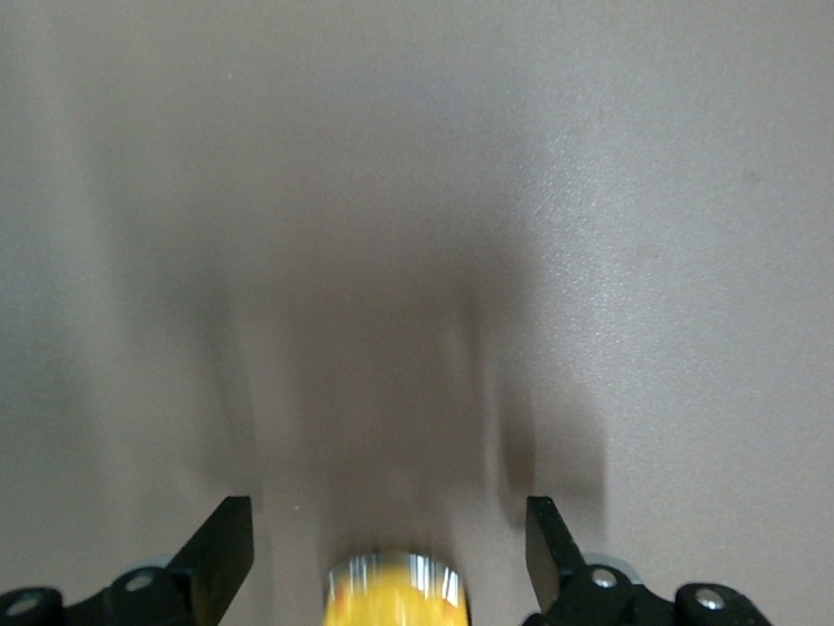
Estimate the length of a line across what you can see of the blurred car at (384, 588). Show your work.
True size ≈ 4.3 cm
Opposite edges: (326, 588), (464, 588)
Size in pixels = 464 − 326 = 138 px
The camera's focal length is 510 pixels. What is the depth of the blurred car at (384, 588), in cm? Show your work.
Depth = focal length × true size ÷ size in pixels = 510 × 4.3 ÷ 138 = 15.9 cm
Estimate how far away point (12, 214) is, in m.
0.149
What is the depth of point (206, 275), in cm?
14.7
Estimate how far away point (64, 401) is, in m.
0.157
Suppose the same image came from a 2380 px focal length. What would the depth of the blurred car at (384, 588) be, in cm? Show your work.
Depth = focal length × true size ÷ size in pixels = 2380 × 4.3 ÷ 138 = 74.2 cm
